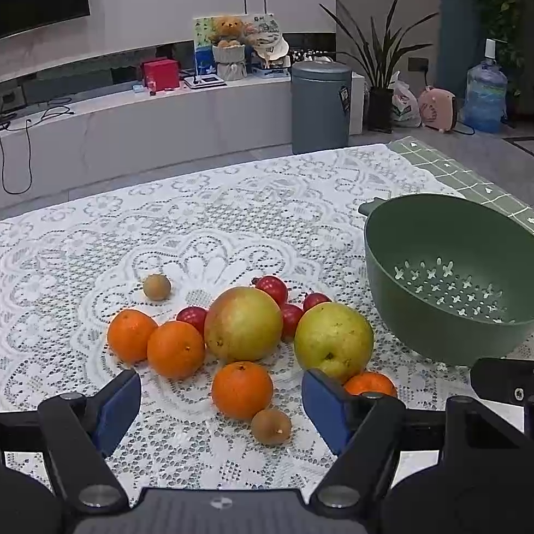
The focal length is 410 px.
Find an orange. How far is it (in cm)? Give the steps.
Position in the image: (241, 385)
Opposite edges: (212, 383), (271, 397)
Size in pixels = √((271 − 212)² + (397 − 383)²) = 61 px
Physical size ≈ 4.5 cm
Distance = focal length × physical size ÷ size in pixels = 410 × 4.5 ÷ 61 = 30.2 cm
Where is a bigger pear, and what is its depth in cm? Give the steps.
Position in the image: (244, 321)
Opposite edges: (205, 324), (282, 324)
Size in pixels = 282 − 205 = 77 px
Physical size ≈ 6.1 cm
Distance = focal length × physical size ÷ size in pixels = 410 × 6.1 ÷ 77 = 32.5 cm
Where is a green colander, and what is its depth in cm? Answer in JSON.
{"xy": [462, 284], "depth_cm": 39.3}
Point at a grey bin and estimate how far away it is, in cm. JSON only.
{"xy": [320, 84], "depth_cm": 142.3}
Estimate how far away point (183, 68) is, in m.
1.722
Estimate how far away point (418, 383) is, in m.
0.306
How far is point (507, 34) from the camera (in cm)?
172.5
